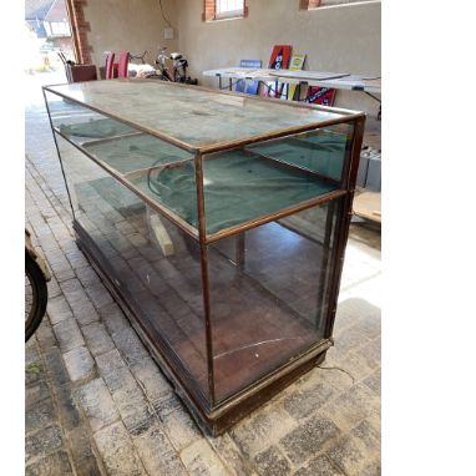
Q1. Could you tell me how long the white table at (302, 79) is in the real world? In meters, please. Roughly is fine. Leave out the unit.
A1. 1.8

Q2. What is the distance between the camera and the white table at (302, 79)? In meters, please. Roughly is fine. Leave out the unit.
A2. 4.6

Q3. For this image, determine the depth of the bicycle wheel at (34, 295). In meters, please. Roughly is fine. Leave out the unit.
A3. 2.1

